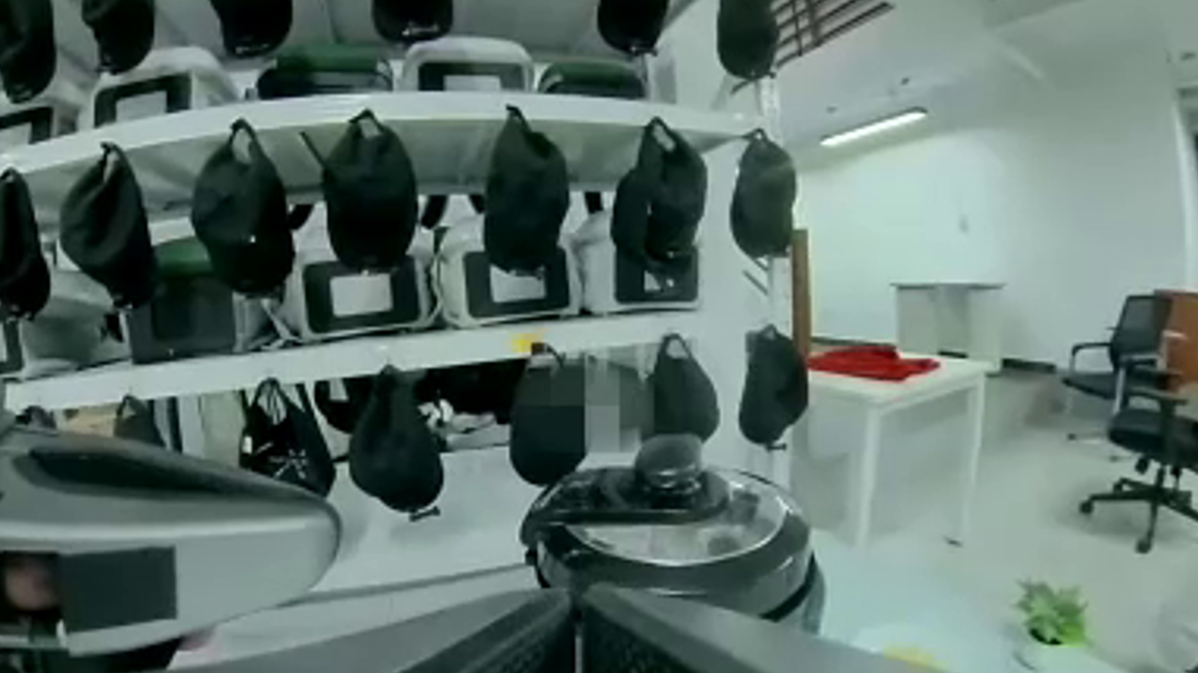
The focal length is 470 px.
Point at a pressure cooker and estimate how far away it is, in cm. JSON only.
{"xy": [661, 523], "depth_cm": 36.0}
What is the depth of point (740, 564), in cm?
32.4
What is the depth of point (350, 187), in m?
0.63
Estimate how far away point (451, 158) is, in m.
1.05
